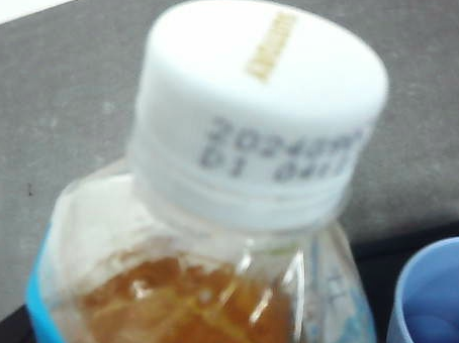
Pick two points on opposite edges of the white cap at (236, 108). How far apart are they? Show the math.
Actual span ≈ 21.5 cm
Edges: (141, 77), (360, 150)
Apparent span = √((360 - 141)² + (150 - 77)²) = 231 px
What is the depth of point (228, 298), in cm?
16.2
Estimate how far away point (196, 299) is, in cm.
15.7
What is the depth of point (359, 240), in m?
0.37
